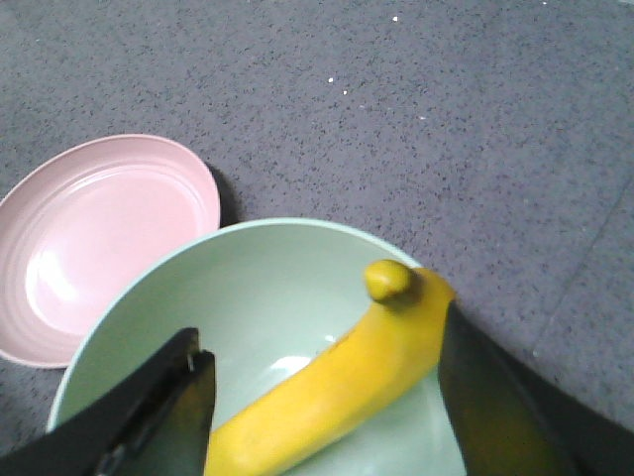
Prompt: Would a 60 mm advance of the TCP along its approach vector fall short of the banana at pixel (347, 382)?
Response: yes

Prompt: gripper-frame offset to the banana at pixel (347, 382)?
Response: right 0.012 m / down 0.076 m / forward 0.088 m

